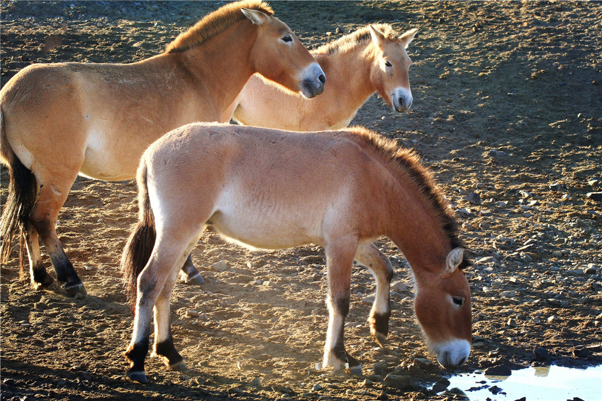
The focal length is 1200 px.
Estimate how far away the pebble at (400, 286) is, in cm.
1248.4
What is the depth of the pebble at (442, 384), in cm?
935.2
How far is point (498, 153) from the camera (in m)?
18.953
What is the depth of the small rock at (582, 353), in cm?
1030.5
